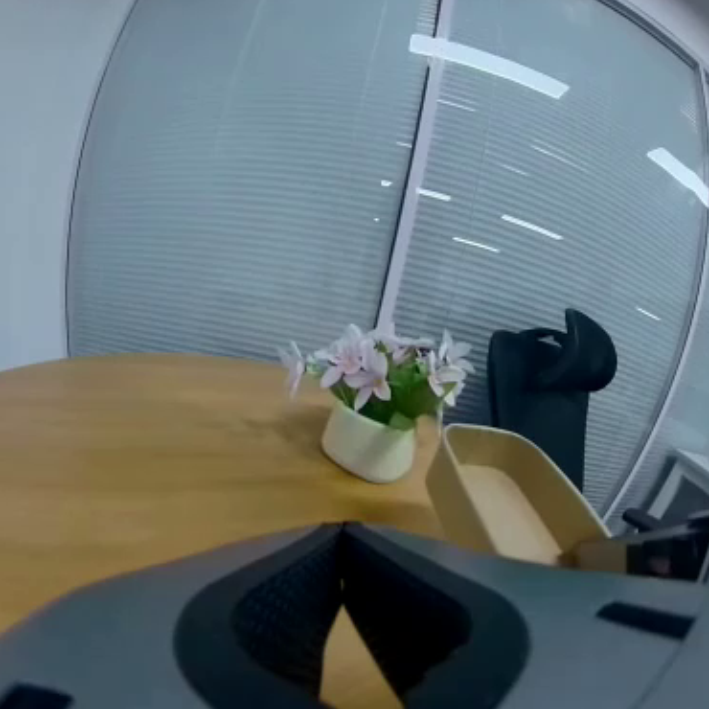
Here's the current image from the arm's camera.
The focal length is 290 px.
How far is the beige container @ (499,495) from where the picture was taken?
About 22.8 centimeters.
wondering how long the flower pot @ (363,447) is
About 11.6 centimeters.
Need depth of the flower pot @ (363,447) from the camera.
About 33.6 centimeters.
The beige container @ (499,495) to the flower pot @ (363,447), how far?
About 15.8 centimeters.
